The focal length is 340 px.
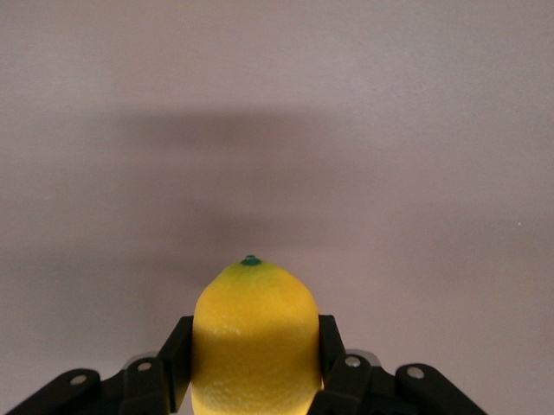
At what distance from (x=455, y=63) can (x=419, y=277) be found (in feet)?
0.618

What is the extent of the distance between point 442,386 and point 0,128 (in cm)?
38.0

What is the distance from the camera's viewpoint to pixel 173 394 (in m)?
0.120

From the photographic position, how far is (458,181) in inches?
11.26

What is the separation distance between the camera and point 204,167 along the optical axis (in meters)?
0.297

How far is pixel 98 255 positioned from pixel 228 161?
16.7cm

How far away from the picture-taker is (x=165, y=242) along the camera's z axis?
0.322 m

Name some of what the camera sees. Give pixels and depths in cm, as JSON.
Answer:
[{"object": "lemon", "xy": [255, 338], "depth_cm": 12.1}]

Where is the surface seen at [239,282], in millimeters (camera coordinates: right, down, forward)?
(-16, 30, 138)

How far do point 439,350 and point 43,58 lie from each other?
45.5cm

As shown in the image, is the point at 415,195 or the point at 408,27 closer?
the point at 408,27

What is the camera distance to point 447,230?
0.300 m

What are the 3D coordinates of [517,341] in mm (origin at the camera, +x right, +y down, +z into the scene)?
(238, 133, 331)

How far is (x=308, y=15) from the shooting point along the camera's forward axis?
254 millimetres

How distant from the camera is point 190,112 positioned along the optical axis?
0.927 ft

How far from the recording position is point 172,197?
12.10 inches

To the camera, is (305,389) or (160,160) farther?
(160,160)
